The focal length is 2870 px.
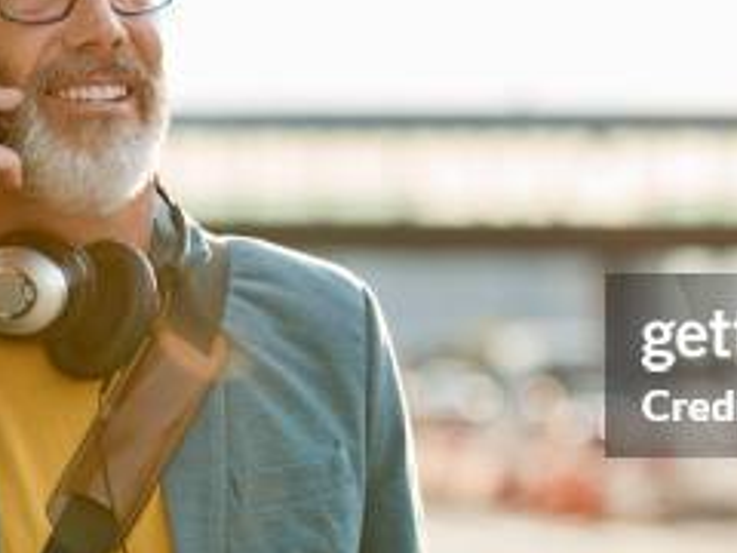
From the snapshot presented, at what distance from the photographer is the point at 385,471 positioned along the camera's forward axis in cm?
318

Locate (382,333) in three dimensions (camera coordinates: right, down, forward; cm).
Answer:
(2, 6, 324)

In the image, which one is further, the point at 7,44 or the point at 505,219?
the point at 505,219

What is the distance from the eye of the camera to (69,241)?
9.98 ft

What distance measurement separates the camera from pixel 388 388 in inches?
127

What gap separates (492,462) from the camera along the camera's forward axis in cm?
3714

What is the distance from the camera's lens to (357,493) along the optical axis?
10.2ft

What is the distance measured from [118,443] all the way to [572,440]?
4042 centimetres

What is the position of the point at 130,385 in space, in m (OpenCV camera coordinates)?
(-0.25, 0.11, 2.99)

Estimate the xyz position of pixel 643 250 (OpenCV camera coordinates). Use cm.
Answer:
(578, -55, 6032)

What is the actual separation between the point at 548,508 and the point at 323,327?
30.2m

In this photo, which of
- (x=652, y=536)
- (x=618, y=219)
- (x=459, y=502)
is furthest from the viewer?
(x=618, y=219)

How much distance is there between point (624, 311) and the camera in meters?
8.68

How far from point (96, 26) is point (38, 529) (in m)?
0.53

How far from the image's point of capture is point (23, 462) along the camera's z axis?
9.78ft

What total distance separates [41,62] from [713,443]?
127 feet

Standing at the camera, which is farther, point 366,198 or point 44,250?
point 366,198

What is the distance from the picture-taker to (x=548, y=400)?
2863 inches

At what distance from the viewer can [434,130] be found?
67.0m

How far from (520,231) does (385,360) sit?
188ft

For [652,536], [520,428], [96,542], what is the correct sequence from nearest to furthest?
[96,542] < [652,536] < [520,428]

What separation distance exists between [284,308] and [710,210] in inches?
2329

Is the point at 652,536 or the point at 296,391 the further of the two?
the point at 652,536
